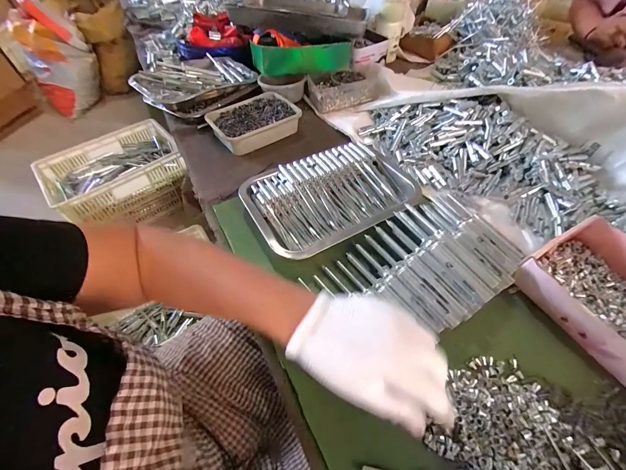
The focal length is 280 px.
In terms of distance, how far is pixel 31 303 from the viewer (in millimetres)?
191

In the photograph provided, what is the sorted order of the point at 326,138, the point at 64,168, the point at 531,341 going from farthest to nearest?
1. the point at 64,168
2. the point at 326,138
3. the point at 531,341

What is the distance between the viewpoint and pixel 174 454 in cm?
21.3

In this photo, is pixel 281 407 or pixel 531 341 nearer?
pixel 531 341

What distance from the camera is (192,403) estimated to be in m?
0.412

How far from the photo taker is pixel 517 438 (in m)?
0.274

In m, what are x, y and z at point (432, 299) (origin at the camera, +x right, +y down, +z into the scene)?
(0.138, 0.074, 0.325)

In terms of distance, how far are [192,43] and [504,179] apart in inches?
33.31

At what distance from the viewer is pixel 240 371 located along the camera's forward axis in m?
0.462

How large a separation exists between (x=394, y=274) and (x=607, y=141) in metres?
0.482

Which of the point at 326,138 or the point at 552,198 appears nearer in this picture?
the point at 552,198

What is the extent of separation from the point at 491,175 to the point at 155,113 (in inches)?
76.53

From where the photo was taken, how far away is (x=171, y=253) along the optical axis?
0.297 metres

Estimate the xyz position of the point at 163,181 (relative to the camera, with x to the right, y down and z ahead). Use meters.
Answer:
(-0.579, -0.207, 1.094)

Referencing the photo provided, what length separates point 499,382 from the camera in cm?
30.5

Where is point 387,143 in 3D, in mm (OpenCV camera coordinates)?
(152, -186, 572)

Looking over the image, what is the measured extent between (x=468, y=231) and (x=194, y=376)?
452 millimetres

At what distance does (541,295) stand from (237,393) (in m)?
0.453

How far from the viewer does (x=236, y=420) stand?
0.426 meters

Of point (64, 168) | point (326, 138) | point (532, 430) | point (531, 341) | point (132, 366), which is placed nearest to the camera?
point (132, 366)

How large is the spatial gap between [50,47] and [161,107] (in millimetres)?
1491

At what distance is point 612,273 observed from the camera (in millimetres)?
371

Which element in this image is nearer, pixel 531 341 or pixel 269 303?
pixel 269 303
